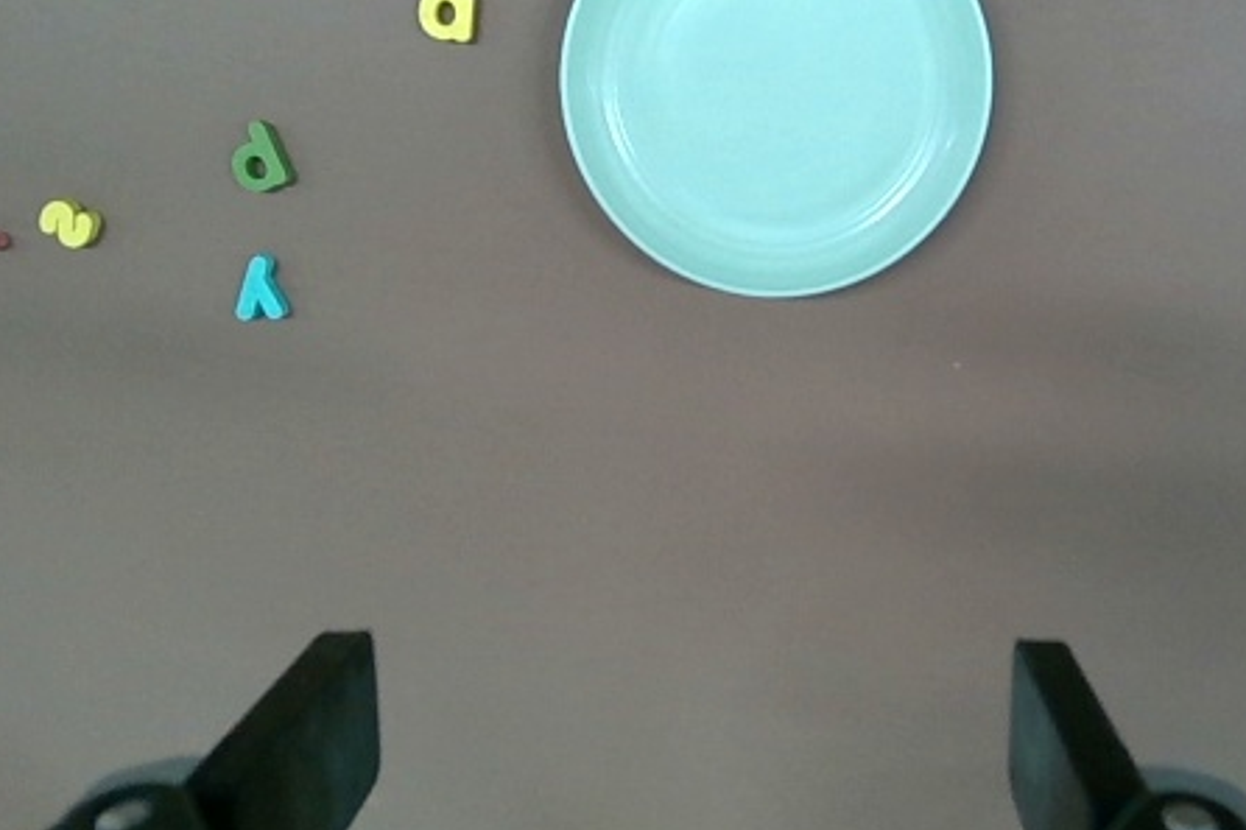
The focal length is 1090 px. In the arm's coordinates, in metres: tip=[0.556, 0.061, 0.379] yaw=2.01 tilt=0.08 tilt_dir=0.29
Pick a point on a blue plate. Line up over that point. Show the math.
Blue plate: pixel (778, 48)
Where the gripper would land: (754, 246)
Offset right in the image ≈ 0.013 m
Offset up in the image ≈ 0.093 m
Image right, in the arm's axes = (cos(yaw), sin(yaw)) = (cos(2.01), sin(2.01)) = (-0.425, 0.905)
Image up, in the arm's axes = (-sin(yaw), cos(yaw)) = (-0.905, -0.425)
Move = offset right * image right + offset up * image up = 0.013 * (-0.425, 0.905) + 0.093 * (-0.905, -0.425) = (-0.090, -0.028) m
New position = tip + move = (0.556, 0.061) + (-0.090, -0.028) = (0.466, 0.033) m
Length of the move = sqrt((-0.090)^2 + (-0.028)^2) = 0.094 m
Lined up to begin with (within 0.02 m)? 0.094 >= 0.02, so no
